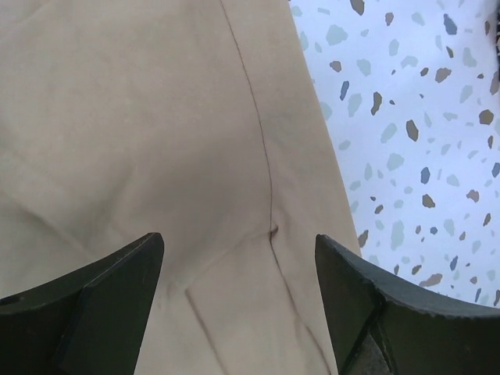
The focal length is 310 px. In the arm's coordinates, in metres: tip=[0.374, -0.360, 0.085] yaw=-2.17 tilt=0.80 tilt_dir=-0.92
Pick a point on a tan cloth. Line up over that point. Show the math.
Tan cloth: at (164, 116)
Spot straight below the gripper: (210, 215)
Error right in the picture ≈ -0.030 m
Error up in the picture ≈ 0.068 m
Picture right, in the arm's axes = (cos(yaw), sin(yaw)) = (cos(-2.17), sin(-2.17)) = (-0.564, -0.826)
Picture up, in the arm's axes = (-sin(yaw), cos(yaw)) = (0.826, -0.564)
Move = error right · picture right + error up · picture up = -0.030 · (-0.564, -0.826) + 0.068 · (0.826, -0.564) = (0.073, -0.014) m
New position = tip + move = (0.374, -0.360) + (0.073, -0.014) = (0.447, -0.374) m
Length of the move = √(0.073² + (-0.014)²) = 0.074 m
Lined up already (within 0.02 m)? 0.074 ≥ 0.02, so no
